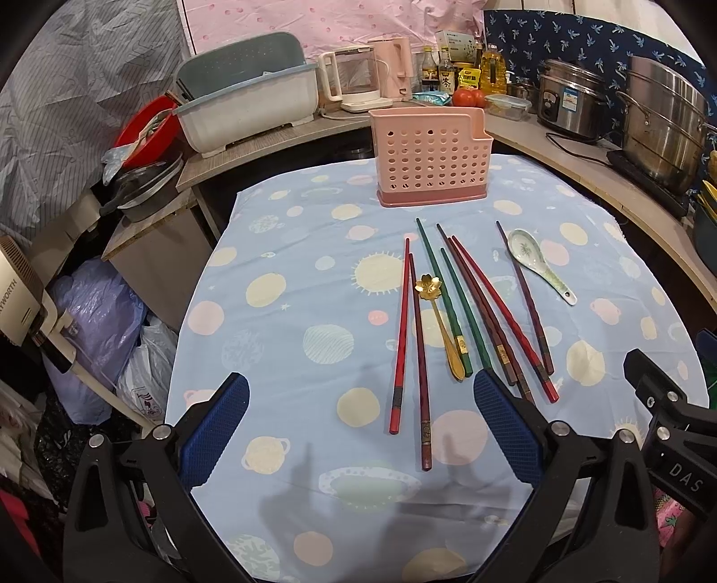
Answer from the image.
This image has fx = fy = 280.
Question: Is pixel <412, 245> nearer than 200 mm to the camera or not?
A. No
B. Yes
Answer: A

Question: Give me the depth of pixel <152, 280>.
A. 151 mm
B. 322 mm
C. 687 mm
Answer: C

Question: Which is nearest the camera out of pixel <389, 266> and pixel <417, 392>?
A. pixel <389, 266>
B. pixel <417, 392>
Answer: B

